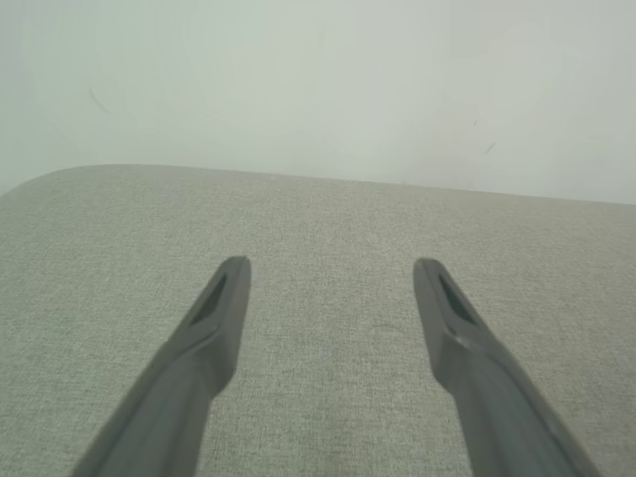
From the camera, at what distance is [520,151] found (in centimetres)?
63.4

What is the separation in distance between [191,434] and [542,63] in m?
0.664

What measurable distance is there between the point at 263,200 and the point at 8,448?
0.270 meters

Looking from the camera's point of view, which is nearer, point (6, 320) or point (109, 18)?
point (6, 320)

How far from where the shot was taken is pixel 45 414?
0.194m

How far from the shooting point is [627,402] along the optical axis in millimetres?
219

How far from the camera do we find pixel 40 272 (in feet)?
0.933

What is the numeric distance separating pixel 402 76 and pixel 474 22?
0.370ft

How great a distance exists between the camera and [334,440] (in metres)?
0.193

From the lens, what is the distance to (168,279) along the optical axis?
283mm

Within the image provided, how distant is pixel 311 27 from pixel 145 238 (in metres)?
0.386

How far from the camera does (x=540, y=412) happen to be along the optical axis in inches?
2.52

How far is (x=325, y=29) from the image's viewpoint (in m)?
0.556

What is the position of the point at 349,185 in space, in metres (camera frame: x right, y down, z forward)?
(0.032, -0.056, 0.439)

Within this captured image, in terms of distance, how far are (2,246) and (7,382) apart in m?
0.153

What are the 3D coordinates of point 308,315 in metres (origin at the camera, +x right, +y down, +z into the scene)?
(-0.006, 0.049, 0.258)

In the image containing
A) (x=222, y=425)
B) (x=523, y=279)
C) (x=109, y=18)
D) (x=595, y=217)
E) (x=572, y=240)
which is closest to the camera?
(x=222, y=425)

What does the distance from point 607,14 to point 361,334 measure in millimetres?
587

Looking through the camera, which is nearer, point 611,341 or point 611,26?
point 611,341

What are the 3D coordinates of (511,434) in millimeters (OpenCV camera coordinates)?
(31, 31, 64)

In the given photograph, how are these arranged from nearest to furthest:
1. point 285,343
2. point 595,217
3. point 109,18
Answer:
point 285,343
point 595,217
point 109,18

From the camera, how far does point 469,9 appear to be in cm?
54.3

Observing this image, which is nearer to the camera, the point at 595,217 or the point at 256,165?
the point at 595,217
